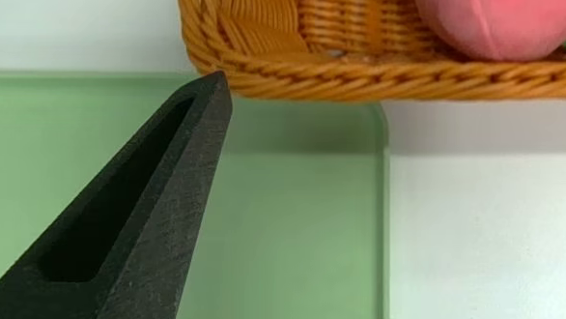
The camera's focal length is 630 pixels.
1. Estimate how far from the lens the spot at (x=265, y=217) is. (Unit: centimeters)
33.9
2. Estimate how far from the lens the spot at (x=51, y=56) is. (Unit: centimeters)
37.7
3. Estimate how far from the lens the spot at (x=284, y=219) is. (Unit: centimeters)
33.7
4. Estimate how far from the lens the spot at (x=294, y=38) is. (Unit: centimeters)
33.4
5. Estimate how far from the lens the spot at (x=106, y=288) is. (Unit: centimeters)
7.8
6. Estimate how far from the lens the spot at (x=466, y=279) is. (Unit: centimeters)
31.5
